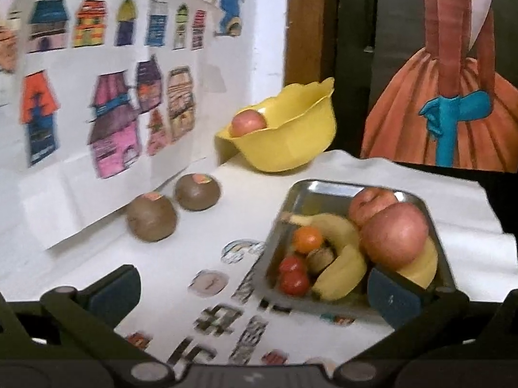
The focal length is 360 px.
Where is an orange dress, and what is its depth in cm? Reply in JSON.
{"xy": [444, 69], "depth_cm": 87.4}
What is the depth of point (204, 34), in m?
0.514
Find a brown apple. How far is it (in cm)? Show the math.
Location: (369, 201)
Edge pixels: (348, 217), (389, 189)
Size in pixels = √((389 - 348)² + (217 - 189)²) = 50 px
Physical size ≈ 5.7 cm
Distance from the camera = focal length · physical size / size in pixels = 360 · 5.7 / 50 = 41.0 cm
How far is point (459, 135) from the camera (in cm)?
94.0
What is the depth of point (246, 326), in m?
0.280
